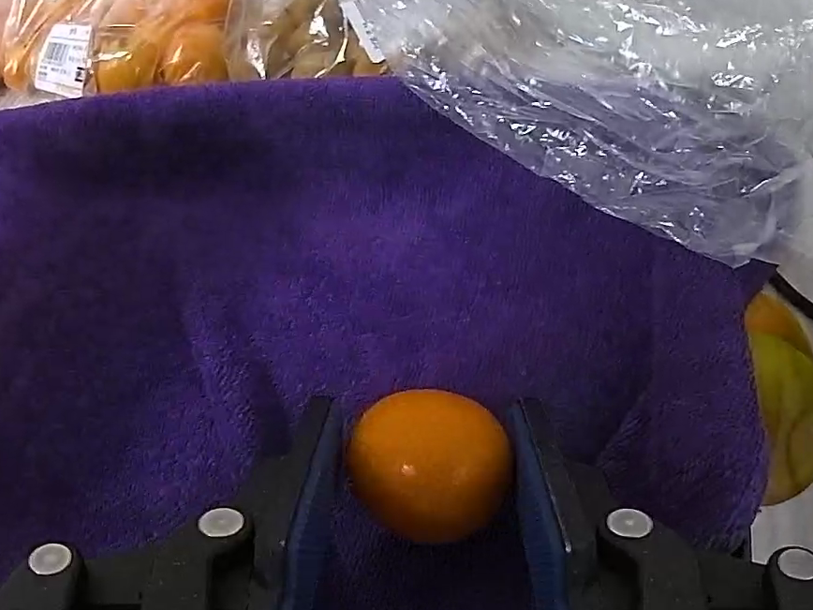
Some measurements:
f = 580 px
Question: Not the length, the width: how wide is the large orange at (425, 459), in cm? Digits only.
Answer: 3.1

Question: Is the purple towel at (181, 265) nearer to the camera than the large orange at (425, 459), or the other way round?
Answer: large orange

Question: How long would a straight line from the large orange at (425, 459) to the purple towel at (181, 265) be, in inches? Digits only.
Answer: 4.4

